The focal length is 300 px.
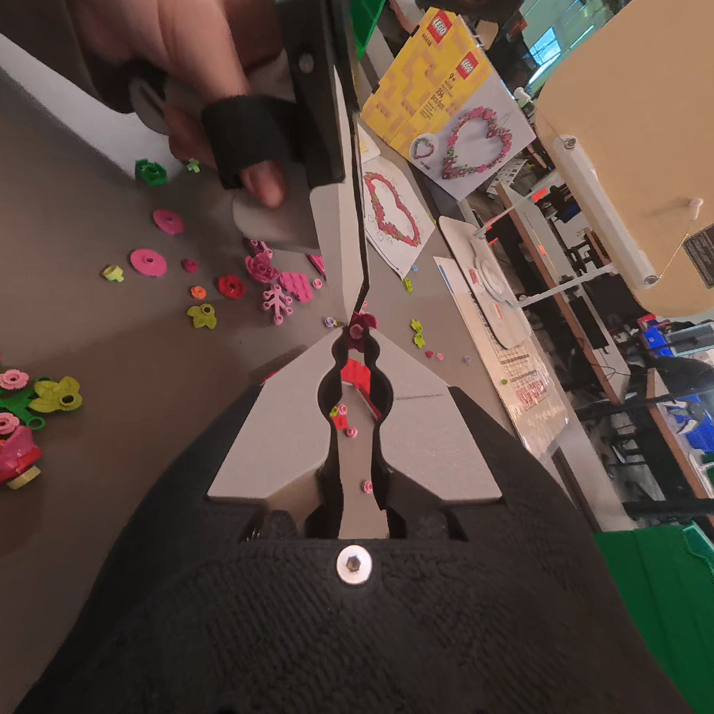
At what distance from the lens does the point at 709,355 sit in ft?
8.910

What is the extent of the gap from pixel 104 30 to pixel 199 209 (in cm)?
8.2

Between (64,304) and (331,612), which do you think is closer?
(331,612)

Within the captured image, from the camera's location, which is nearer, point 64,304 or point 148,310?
point 64,304

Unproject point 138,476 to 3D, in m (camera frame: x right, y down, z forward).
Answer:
(-0.092, 0.051, 0.127)

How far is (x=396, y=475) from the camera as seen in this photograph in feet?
0.226

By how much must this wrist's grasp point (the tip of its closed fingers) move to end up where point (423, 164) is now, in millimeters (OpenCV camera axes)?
(106, -292, 322)

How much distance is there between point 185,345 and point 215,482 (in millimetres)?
113

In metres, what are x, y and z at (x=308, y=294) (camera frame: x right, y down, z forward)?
(-0.036, -0.046, 0.223)

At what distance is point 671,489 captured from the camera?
1295mm

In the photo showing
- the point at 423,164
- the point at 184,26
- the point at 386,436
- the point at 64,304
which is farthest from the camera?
the point at 423,164

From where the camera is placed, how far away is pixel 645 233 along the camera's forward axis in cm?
36.4

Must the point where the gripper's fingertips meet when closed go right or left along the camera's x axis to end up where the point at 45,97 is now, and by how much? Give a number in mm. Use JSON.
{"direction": "left", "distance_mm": 166}

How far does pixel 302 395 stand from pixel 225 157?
4.08 inches

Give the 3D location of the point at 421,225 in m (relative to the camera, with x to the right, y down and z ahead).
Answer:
(0.088, -0.178, 0.406)

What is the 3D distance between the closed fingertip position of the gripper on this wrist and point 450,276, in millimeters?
298

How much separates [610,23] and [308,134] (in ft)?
1.431

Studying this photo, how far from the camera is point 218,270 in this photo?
0.188 meters

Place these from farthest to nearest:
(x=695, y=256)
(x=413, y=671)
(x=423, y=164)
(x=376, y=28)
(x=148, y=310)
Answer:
1. (x=376, y=28)
2. (x=423, y=164)
3. (x=695, y=256)
4. (x=148, y=310)
5. (x=413, y=671)

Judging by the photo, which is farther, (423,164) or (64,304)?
(423,164)

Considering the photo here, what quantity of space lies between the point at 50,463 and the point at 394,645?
13.9 cm

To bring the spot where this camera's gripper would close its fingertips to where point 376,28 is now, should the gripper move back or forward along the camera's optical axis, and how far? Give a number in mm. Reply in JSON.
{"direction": "forward", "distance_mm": 484}

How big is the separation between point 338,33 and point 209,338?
0.146 meters

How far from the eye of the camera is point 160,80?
0.135 meters

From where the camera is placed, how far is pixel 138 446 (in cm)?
13.0

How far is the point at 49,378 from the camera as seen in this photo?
0.118 metres

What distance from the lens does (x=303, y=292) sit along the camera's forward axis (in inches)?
8.76
